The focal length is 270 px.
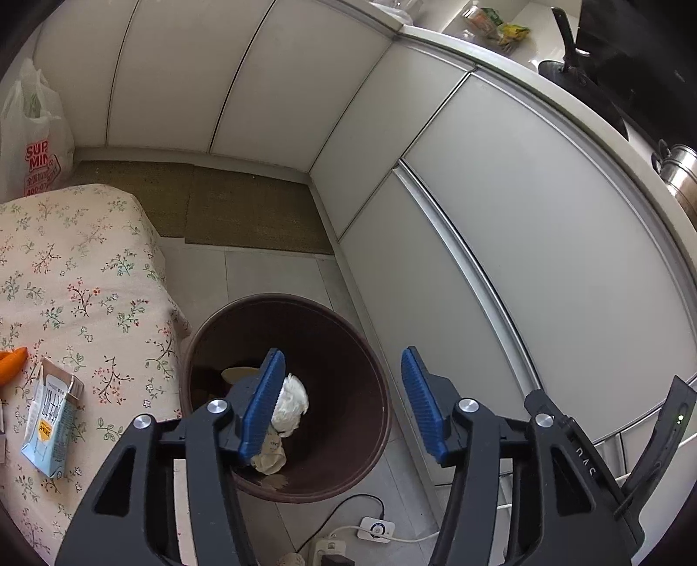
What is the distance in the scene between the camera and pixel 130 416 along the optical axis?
187mm

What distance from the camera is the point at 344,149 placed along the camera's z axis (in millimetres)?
799

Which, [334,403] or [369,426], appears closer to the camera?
[369,426]

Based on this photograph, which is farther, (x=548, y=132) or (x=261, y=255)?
(x=261, y=255)

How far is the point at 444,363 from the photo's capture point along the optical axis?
0.498 meters

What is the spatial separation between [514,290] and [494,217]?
5.30 inches

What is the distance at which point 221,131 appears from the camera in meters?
0.714

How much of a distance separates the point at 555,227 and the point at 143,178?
1.087 m

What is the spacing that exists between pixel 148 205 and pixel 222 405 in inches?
32.34

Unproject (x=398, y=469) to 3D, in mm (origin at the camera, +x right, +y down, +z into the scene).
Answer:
(140, 461, 558)

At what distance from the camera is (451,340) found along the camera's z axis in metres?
0.488

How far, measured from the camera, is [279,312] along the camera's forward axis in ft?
1.167

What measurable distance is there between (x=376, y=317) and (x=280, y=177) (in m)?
0.685

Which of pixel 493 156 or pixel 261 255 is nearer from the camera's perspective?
pixel 493 156

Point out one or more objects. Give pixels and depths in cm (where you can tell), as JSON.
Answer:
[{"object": "mat", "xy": [244, 209], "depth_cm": 81.7}, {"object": "white plastic bag", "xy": [31, 144]}, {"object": "small carton", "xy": [50, 425]}, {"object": "crumpled white tissue", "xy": [292, 403]}, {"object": "flowered table", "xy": [87, 296]}, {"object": "brown round trash bin", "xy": [349, 348], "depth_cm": 38.0}]

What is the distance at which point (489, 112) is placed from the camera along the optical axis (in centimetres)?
39.2

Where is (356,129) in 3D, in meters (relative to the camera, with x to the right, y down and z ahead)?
(0.044, -0.502, 0.747)

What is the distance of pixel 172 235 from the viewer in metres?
0.620
